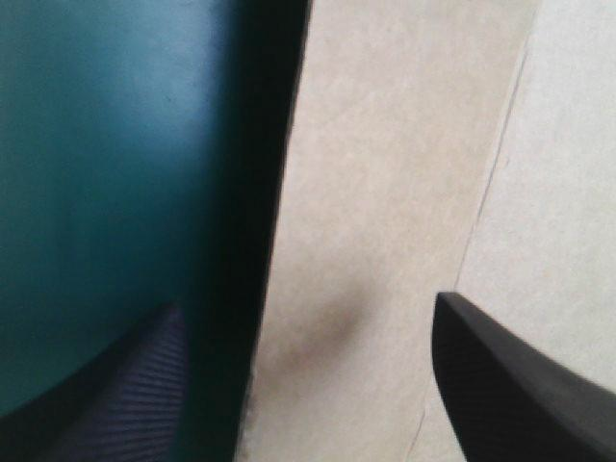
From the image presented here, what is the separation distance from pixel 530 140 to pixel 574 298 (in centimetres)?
8.5

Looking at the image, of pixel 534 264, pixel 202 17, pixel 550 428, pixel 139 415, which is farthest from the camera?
pixel 534 264

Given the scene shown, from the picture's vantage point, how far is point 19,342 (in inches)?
4.76

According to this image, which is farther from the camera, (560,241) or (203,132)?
(560,241)

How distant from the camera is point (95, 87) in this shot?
0.115m

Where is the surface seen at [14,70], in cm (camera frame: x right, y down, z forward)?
(-6.3, -3.0, 10.5)

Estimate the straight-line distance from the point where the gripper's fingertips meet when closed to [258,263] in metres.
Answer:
0.032

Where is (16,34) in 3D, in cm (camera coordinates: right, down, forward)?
(-6.2, -3.7, 10.4)

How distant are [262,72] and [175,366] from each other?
0.076 m

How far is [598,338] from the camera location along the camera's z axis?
0.767 feet

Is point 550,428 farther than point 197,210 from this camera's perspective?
No

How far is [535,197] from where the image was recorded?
18.8 centimetres

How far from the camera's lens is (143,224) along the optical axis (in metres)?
0.127

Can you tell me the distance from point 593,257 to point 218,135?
0.585ft

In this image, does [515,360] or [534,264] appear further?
[534,264]

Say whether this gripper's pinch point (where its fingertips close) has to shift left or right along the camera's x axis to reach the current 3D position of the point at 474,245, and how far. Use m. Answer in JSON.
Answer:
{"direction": "right", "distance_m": 0.063}

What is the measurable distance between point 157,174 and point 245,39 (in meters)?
0.042

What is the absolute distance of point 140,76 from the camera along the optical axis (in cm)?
11.6

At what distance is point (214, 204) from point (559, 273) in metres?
0.157

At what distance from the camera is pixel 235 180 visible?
13.3cm

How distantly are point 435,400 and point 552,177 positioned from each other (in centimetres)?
10.1

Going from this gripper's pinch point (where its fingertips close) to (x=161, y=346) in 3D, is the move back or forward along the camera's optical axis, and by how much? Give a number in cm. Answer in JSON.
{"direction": "back", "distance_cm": 2.0}

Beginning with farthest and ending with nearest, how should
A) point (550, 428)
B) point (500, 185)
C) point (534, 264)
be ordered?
point (534, 264)
point (500, 185)
point (550, 428)

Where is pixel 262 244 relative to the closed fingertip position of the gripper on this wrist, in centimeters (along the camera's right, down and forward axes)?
(-1.4, -2.0, 2.3)

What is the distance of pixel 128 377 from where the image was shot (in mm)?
85

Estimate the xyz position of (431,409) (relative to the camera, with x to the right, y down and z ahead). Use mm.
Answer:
(52, 82, 195)

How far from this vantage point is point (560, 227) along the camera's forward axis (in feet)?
0.652
